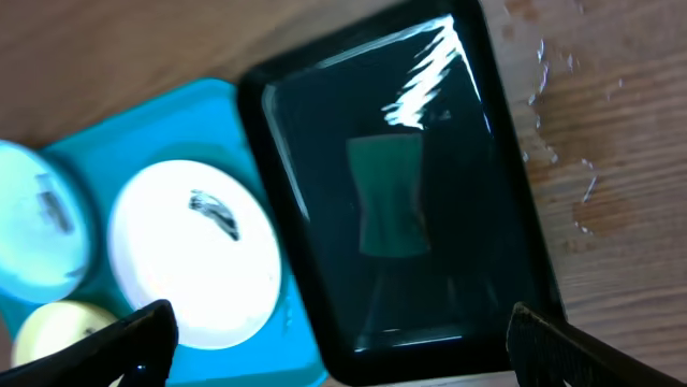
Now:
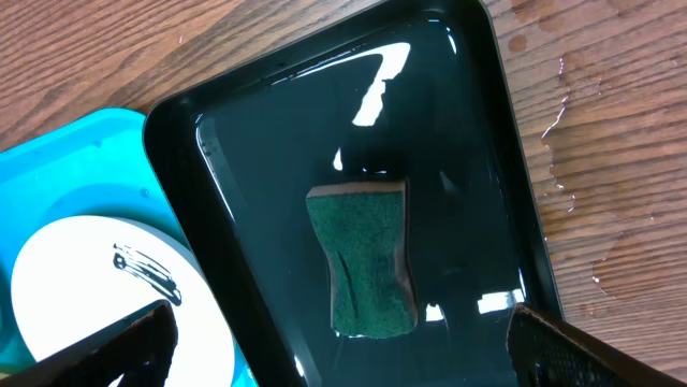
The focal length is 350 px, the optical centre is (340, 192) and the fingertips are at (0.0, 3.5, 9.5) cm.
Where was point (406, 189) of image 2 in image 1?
[422, 140]
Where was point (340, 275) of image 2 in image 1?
[369, 204]
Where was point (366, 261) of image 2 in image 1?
[390, 192]
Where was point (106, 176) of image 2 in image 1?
[196, 133]
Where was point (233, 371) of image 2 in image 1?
[276, 292]
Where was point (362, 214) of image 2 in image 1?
[388, 153]
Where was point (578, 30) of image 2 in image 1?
[553, 21]
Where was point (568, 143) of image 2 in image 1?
[549, 107]
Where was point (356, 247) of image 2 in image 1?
[383, 181]
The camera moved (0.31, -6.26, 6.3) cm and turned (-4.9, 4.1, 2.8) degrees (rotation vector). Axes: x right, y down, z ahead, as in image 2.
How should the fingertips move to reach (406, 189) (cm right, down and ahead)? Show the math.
Match in image 1: (422, 140)
Lens distortion: small
With the camera's turn undone = (422, 140) rotated by (4.9, -4.1, -2.8) degrees = (394, 107)
Parallax in y = 107 - 189 = -82 px
Pixels from centre = 107 - 192 = -85 px
Depth = (focal length * move down - pixels from centre * move ahead) / parallax = (350 * (-6.26) - (-85) * 6.3) / (-82) = (-2191 - (-535.5)) / (-82) = -1655.5 / (-82) = 20.2 cm
Right of the camera = (x - centre x) * depth / focal length = (406 - 340) * 20.2 / 350 = 3.8 cm
Down from the camera = (y - centre y) * depth / focal length = (189 - 192) * 20.2 / 350 = -0.2 cm
Offset = (right, down, depth) - fingertips = (3.8, -0.2, 20.2) - (0.0, 3.5, 9.5) = (3.8, -3.7, 10.7) cm
Would closing now pinch that exact spot? no
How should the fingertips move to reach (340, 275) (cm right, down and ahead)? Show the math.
Match in image 1: (369, 204)
Lens distortion: small
With the camera's turn undone = (369, 204) rotated by (4.9, -4.1, -2.8) degrees = (344, 173)
Parallax in y = 173 - 275 = -102 px
Pixels from centre = 173 - 192 = -19 px
Depth = (focal length * move down - pixels from centre * move ahead) / parallax = (350 * (-6.26) - (-19) * 6.3) / (-102) = (-2191 - (-119.7)) / (-102) = -2071.3 / (-102) = 20.3 cm
Right of the camera = (x - centre x) * depth / focal length = (340 - 340) * 20.3 / 350 = 0.0 cm
Down from the camera = (y - centre y) * depth / focal length = (275 - 192) * 20.3 / 350 = 4.8 cm
Offset = (right, down, depth) - fingertips = (0.0, 4.8, 20.3) - (0.0, 3.5, 9.5) = (0.0, 1.3, 10.8) cm
Would closing now pinch that exact spot? no
